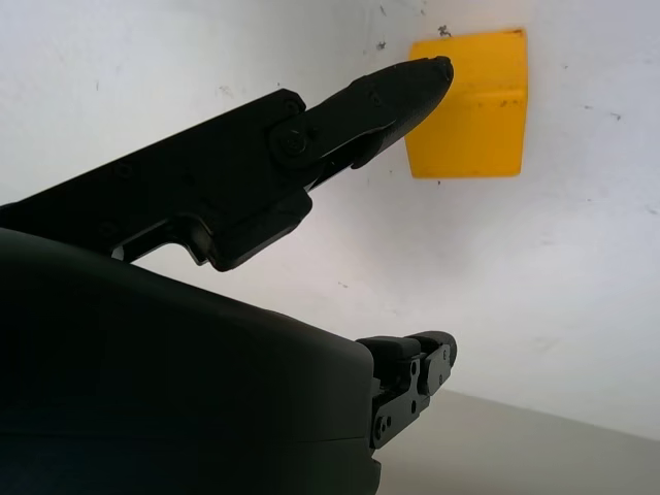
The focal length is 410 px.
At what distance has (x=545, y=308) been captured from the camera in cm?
36.3

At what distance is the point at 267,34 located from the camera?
0.682 feet

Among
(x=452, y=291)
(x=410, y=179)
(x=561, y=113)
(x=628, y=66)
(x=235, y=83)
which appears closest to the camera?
(x=628, y=66)

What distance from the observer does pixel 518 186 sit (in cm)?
25.3

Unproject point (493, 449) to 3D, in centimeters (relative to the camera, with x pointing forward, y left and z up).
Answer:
(60.0, -23.1, -29.9)

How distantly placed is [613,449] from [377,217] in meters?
0.552

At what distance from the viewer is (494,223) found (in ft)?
0.942

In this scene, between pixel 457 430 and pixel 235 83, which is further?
pixel 457 430

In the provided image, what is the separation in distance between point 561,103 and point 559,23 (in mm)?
42

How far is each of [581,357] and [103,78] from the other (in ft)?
1.617

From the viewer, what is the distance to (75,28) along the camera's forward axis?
234mm

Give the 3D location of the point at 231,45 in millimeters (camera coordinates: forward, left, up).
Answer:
(218, 58, 110)

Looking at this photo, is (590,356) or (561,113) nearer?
(561,113)

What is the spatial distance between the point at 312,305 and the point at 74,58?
1.064ft

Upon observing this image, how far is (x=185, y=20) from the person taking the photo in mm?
212

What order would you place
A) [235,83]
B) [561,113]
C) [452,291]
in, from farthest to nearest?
1. [452,291]
2. [235,83]
3. [561,113]

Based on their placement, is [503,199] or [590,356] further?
[590,356]

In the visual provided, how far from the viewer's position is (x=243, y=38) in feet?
0.699

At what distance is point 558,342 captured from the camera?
409mm

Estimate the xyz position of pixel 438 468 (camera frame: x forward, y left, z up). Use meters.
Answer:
(0.609, -0.151, -0.333)

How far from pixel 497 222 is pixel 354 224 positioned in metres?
0.108

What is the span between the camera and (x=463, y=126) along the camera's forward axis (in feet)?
0.554

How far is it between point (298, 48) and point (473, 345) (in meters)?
0.374
